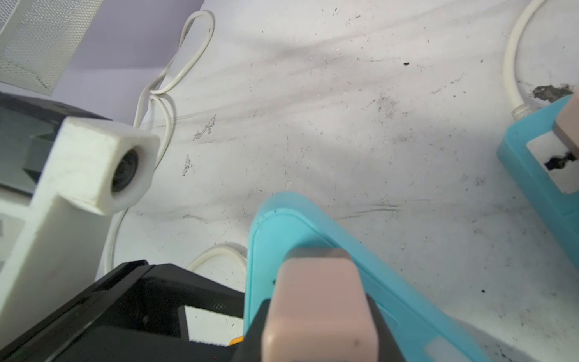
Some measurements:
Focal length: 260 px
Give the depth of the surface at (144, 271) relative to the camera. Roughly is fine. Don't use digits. Fifteen centimetres
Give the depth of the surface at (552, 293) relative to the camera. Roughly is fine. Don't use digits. Fifteen centimetres
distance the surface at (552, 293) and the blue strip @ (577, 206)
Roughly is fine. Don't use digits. Six centimetres
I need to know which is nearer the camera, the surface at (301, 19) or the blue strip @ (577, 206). The blue strip @ (577, 206)
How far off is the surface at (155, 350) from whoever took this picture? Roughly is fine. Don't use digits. Ten centimetres
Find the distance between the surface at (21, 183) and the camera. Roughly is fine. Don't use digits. Ten centimetres
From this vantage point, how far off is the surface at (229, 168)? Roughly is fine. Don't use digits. Thirty-three centimetres
